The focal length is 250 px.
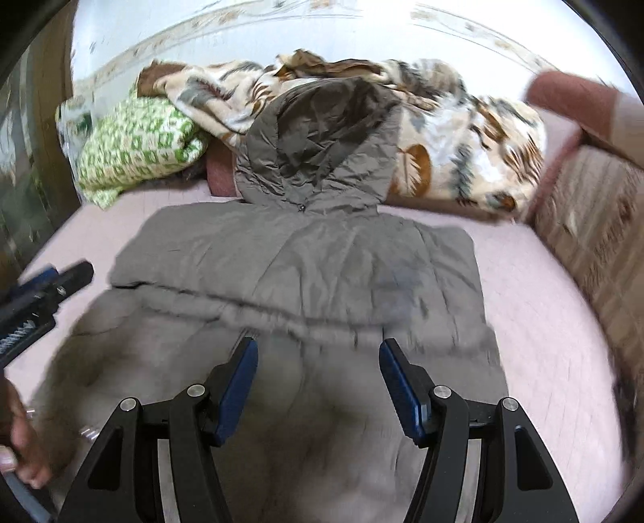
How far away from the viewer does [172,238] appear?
0.263m

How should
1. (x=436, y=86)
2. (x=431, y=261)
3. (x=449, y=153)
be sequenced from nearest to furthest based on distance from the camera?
1. (x=431, y=261)
2. (x=449, y=153)
3. (x=436, y=86)

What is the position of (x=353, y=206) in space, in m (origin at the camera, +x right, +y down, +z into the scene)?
(0.057, -0.111, 0.372)

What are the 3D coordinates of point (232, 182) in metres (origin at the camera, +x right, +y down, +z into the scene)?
(-0.200, -0.222, 0.520)

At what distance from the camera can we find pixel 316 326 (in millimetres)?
219

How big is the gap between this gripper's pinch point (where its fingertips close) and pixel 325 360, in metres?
0.083

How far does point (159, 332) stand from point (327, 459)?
0.196 metres

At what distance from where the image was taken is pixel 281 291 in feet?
0.728

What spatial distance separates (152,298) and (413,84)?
69.4cm

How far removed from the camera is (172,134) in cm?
37.7

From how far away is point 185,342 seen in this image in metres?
0.209

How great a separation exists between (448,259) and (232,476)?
0.997 feet

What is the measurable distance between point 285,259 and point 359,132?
0.269 metres

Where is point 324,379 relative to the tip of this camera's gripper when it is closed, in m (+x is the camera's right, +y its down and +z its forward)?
(0.005, 0.047, 0.062)

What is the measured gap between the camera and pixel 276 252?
25.6 cm

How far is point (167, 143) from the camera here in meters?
0.383

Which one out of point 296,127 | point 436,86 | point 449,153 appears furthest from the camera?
point 436,86

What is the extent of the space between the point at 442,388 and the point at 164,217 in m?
0.397

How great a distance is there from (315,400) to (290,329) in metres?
0.069

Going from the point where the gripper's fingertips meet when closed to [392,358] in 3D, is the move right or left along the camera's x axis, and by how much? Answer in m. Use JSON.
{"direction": "right", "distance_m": 0.029}

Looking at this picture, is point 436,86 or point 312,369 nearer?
point 312,369

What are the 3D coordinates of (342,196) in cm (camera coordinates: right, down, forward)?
(4.0, -12.9, 37.7)

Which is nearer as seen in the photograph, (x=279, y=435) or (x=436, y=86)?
(x=279, y=435)

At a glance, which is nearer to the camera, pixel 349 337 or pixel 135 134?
pixel 349 337

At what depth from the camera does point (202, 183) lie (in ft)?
1.851

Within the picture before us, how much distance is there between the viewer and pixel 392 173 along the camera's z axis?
380 millimetres

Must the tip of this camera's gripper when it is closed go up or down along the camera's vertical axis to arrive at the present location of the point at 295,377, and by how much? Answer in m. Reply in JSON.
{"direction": "down", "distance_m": 0.048}
